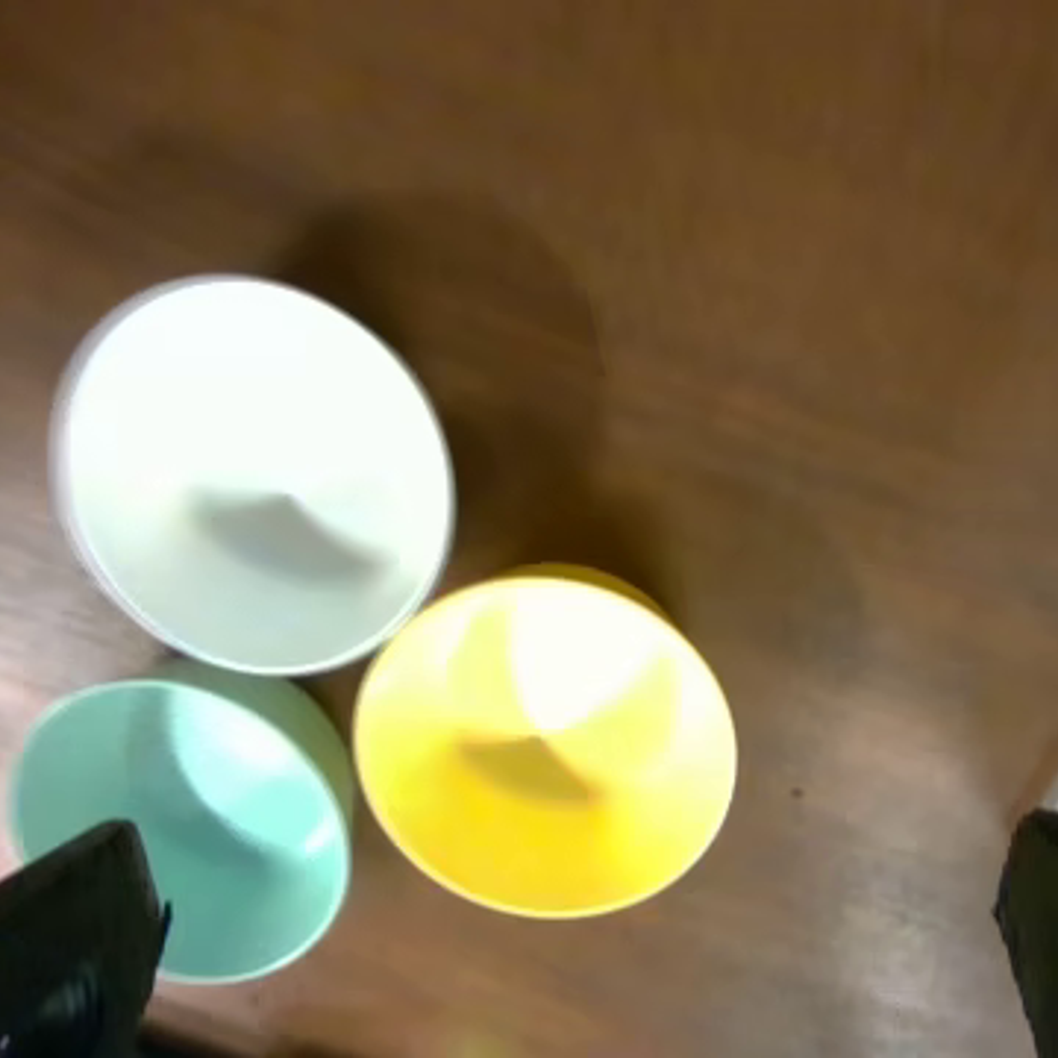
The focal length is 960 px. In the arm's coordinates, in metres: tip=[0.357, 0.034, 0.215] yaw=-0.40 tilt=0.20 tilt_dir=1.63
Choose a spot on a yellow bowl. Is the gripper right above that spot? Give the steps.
Yellow bowl: pixel (545, 745)
Where the gripper would land: (651, 444)
Error right in the image ~ -0.035 m
Error up in the image ~ -0.112 m
Image right, in the arm's axes = (cos(yaw), sin(yaw)) = (cos(-0.40), sin(-0.40)) = (0.921, -0.389)
Image up, in the arm's axes = (-sin(yaw), cos(yaw)) = (0.389, 0.921)
Move = error right * image right + error up * image up = -0.035 * (0.921, -0.389) + (-0.112) * (0.389, 0.921) = (-0.076, -0.090) m
Goal = tip + move = (0.357, 0.034) + (-0.076, -0.090) = (0.281, -0.056) m
Length of the move = sqrt((-0.076)**2 + (-0.090)**2) = 0.118 m
Lined up (within 0.02 m)? 0.118 >= 0.02, so no
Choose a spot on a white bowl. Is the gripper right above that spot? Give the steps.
White bowl: pixel (251, 459)
Where the gripper would land: (651, 444)
Error right in the image ~ -0.135 m
Error up in the image ~ -0.008 m
Image right, in the arm's axes = (cos(yaw), sin(yaw)) = (cos(-0.40), sin(-0.40)) = (0.921, -0.389)
Image up, in the arm's axes = (-sin(yaw), cos(yaw)) = (0.389, 0.921)
Move = error right * image right + error up * image up = -0.135 * (0.921, -0.389) + (-0.008) * (0.389, 0.921) = (-0.127, 0.045) m
Goal = tip + move = (0.357, 0.034) + (-0.127, 0.045) = (0.230, 0.079) m
Length of the move = sqrt((-0.127)**2 + 0.045**2) = 0.135 m
Lined up (within 0.02 m)? 0.135 >= 0.02, so no
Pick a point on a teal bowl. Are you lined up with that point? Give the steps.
Teal bowl: pixel (192, 750)
Where the gripper would land: (651, 444)
Error right in the image ~ -0.171 m
Error up in the image ~ -0.122 m
Image right, in the arm's axes = (cos(yaw), sin(yaw)) = (cos(-0.40), sin(-0.40)) = (0.921, -0.389)
Image up, in the arm's axes = (-sin(yaw), cos(yaw)) = (0.389, 0.921)
Move = error right * image right + error up * image up = -0.171 * (0.921, -0.389) + (-0.122) * (0.389, 0.921) = (-0.205, -0.046) m
Goal = tip + move = (0.357, 0.034) + (-0.205, -0.046) = (0.152, -0.012) m
Length of the move = sqrt((-0.205)**2 + (-0.046)**2) = 0.210 m
Lined up (within 0.02 m)? 0.210 >= 0.02, so no
